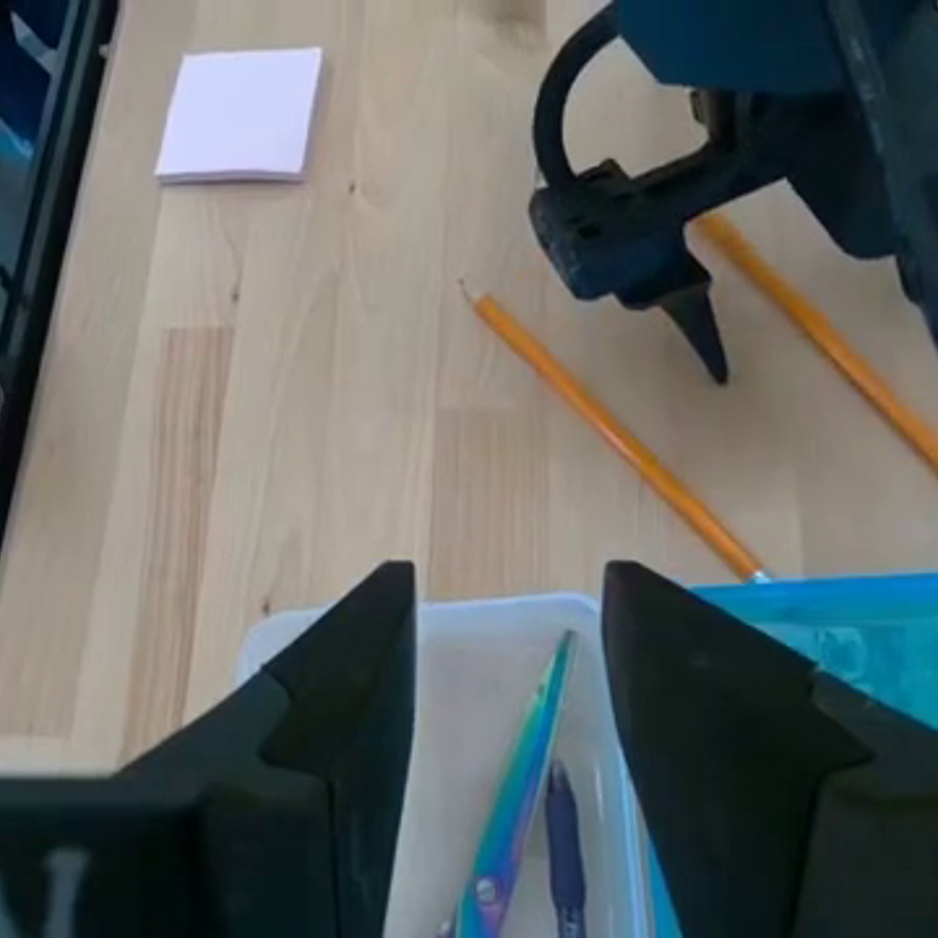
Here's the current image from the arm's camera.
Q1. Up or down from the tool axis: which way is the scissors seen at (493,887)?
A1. down

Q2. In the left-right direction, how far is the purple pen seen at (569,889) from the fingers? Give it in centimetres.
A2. 3.8 centimetres right

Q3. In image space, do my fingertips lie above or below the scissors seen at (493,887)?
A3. above

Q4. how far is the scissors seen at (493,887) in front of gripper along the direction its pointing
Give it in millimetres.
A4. 121 millimetres

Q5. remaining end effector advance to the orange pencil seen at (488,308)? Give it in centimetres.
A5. 27.3 centimetres

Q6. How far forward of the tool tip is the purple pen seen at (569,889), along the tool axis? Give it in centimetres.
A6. 12.2 centimetres

